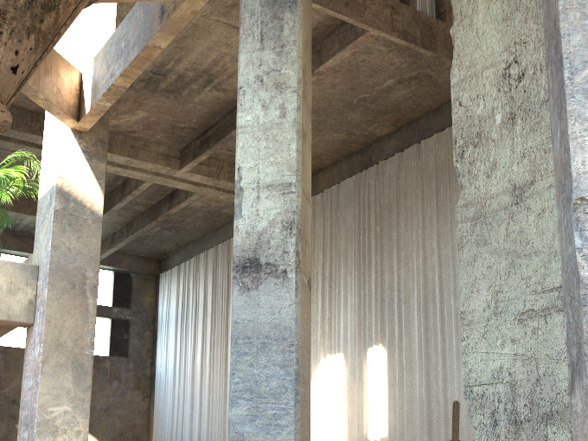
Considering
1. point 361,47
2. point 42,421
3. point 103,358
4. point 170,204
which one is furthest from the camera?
point 103,358

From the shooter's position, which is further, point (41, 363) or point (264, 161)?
point (41, 363)

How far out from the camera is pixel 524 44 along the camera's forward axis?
338 centimetres

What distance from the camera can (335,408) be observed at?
17.4 m

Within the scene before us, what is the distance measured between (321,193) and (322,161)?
81 centimetres

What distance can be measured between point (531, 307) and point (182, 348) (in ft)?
73.7

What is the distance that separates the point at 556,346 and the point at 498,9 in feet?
5.12

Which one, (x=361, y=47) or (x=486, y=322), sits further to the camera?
(x=361, y=47)

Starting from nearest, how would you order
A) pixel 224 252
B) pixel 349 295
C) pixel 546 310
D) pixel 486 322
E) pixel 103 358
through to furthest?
pixel 546 310, pixel 486 322, pixel 349 295, pixel 224 252, pixel 103 358

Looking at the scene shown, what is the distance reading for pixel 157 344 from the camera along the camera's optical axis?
26446 millimetres

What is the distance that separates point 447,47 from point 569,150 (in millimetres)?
12265

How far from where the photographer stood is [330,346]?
17963 mm

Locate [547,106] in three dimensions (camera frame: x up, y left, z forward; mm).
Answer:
(457, -1034, 3197)

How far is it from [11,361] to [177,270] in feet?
20.4

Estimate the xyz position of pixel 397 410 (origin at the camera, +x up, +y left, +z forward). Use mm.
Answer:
(-3958, -2162, 15595)

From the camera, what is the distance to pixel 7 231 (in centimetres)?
2494

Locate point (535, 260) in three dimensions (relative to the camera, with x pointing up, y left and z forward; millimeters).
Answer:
(-164, -970, 3076)

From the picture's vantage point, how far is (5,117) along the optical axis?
457cm

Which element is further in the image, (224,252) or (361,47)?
(224,252)

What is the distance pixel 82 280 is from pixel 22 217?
1590 centimetres

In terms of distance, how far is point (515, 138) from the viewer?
330 cm

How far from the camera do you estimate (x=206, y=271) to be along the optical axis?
24.2 metres

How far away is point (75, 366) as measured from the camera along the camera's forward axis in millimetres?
8562
